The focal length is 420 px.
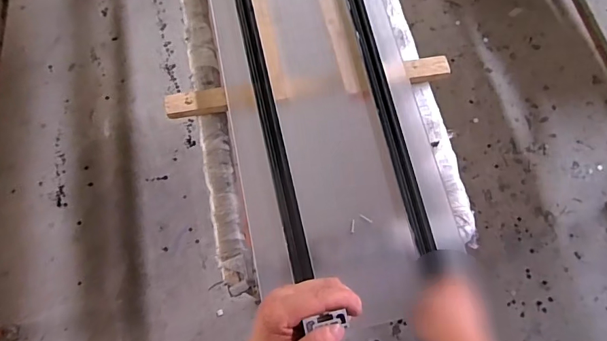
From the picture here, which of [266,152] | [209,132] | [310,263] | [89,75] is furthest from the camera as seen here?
[89,75]

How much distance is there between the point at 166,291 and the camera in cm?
159.9

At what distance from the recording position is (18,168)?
1772 mm

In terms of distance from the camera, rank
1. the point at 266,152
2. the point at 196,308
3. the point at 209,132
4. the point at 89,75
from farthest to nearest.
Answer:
the point at 89,75, the point at 196,308, the point at 209,132, the point at 266,152

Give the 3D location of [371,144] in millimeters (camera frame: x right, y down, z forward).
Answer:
(136, -52, 842)

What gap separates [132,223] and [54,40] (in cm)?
100.2

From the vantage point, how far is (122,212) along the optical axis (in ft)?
5.63

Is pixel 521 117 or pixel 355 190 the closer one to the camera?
pixel 355 190

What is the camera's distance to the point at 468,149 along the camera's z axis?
1804 mm

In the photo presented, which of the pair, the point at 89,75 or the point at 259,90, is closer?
the point at 259,90

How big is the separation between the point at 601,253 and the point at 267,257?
1515 mm

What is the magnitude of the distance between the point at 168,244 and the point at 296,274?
105.9 cm

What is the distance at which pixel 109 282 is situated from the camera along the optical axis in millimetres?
1637

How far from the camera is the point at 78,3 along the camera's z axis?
2.09 m

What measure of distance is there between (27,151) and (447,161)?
1720 millimetres

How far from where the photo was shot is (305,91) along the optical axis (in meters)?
0.89

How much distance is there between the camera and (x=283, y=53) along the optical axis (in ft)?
3.02

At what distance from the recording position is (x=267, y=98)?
874mm

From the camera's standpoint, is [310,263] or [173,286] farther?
[173,286]

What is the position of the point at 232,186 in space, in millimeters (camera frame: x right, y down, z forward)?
(-148, 34, 901)

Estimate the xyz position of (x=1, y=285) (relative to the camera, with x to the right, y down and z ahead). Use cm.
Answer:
(-109.5, 41.8, 158.0)

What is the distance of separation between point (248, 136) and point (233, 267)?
10.16 inches

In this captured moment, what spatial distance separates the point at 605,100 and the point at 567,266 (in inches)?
32.29
